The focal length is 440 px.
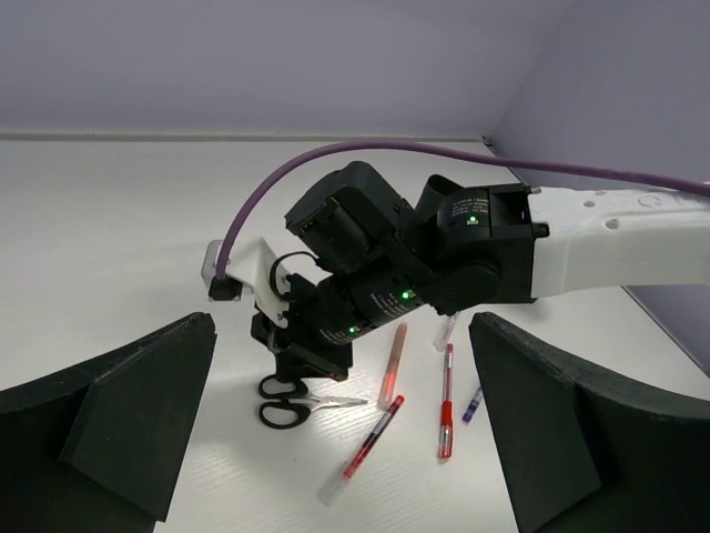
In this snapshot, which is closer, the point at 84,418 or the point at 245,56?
the point at 84,418

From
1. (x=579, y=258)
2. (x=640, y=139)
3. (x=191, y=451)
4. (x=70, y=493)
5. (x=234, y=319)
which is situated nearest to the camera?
(x=70, y=493)

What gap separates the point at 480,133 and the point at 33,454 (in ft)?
3.598

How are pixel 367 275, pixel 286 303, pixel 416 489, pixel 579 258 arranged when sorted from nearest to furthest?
pixel 579 258, pixel 367 275, pixel 286 303, pixel 416 489

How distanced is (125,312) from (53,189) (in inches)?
8.26

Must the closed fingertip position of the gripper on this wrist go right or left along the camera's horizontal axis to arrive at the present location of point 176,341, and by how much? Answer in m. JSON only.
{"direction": "left", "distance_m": 0.045}

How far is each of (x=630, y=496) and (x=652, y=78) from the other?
90.3cm

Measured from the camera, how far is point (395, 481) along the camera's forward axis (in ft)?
1.372

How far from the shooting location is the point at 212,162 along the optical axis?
0.654 meters

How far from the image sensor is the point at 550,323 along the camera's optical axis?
0.650m

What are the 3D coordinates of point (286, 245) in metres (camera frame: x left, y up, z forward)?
(0.096, 0.036, 0.584)

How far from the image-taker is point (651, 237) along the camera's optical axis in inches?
10.15

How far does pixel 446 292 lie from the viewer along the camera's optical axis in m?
0.293

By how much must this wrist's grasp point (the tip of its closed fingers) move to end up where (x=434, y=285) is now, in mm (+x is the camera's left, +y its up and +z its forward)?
(-57, 7, 142)

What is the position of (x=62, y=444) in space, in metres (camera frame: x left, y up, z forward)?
(0.051, -0.030, 0.075)

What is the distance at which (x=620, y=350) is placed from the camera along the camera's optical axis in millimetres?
660

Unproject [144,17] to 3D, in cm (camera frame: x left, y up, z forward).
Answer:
(28.0, 33.6, 56.4)

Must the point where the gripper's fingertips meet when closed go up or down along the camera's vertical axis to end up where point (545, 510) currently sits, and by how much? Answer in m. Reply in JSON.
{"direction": "down", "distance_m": 0.036}

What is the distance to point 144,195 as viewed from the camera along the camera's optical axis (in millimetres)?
565

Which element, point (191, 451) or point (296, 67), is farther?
point (296, 67)

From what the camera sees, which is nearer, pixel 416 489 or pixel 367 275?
pixel 367 275

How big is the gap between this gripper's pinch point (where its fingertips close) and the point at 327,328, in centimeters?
20.4

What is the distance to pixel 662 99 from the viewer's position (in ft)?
2.412

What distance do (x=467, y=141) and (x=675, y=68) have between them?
0.400 meters

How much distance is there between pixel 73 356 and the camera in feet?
1.319

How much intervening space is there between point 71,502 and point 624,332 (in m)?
0.782

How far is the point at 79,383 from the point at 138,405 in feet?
0.059
